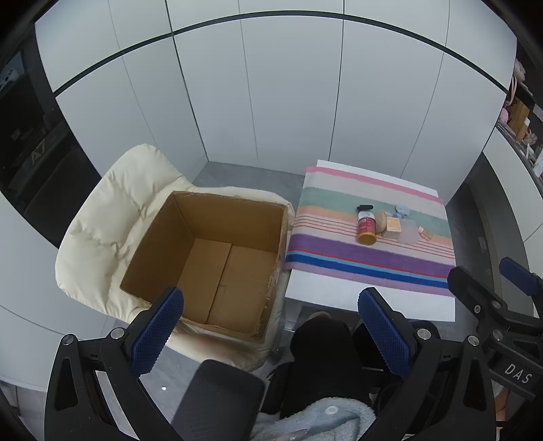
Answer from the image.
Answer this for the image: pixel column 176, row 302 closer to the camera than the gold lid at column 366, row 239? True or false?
True.
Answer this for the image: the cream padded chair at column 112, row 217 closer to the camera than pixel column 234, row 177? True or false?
True.
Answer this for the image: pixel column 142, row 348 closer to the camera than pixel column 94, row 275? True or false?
True.
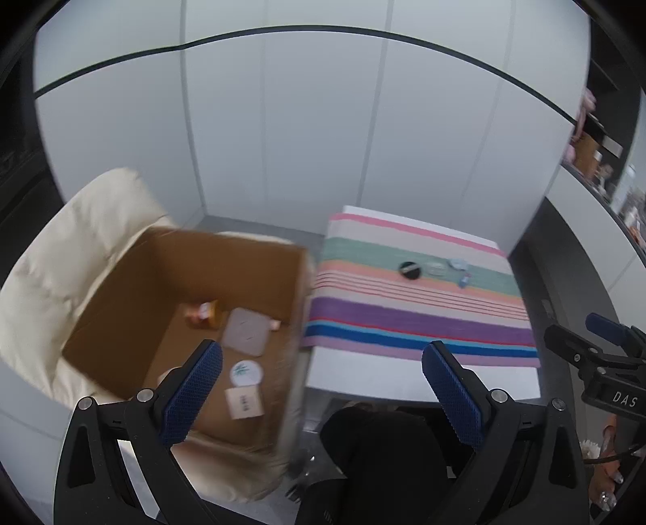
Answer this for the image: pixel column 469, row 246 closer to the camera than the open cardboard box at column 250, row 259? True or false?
False.
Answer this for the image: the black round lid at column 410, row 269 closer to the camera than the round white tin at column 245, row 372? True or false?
False.
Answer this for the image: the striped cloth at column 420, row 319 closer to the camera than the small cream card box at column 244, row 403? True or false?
False.
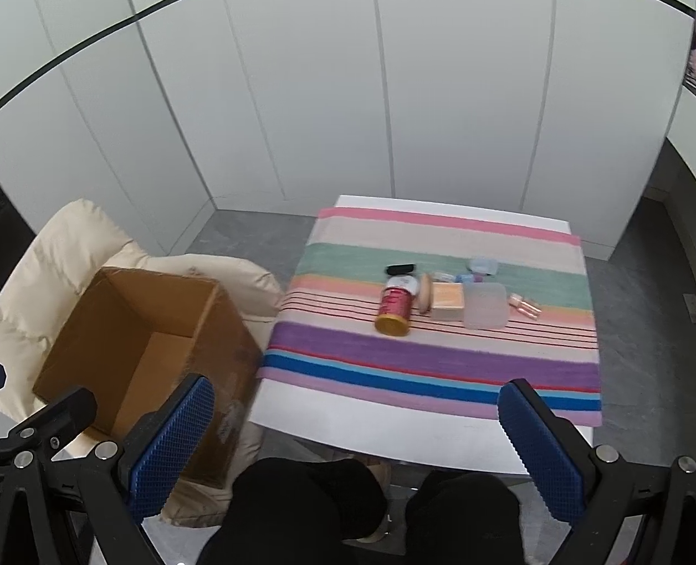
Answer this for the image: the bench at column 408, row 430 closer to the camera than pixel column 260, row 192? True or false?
True.
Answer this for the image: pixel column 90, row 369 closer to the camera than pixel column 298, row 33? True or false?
True.
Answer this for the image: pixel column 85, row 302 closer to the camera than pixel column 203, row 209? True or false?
True.
